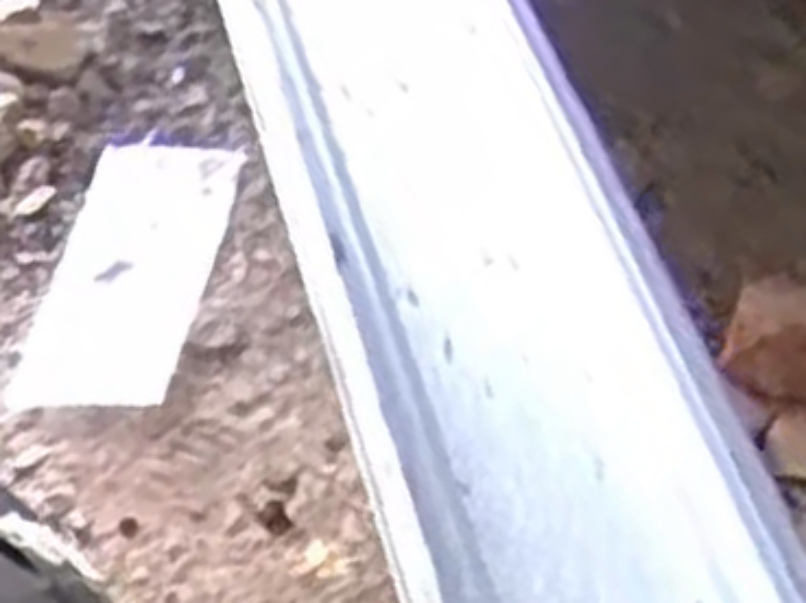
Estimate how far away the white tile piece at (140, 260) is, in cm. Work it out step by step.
Opposite edges: (176, 146), (80, 407)
Actual size: about 15.0 cm
Apparent size = sqrt((176 - 80)^2 + (407 - 146)^2) = 278 px
Focal length: about 1690 px
Distance from the camera = focal length * actual size / apparent size = 1690 * 15.0 / 278 = 91.2 cm
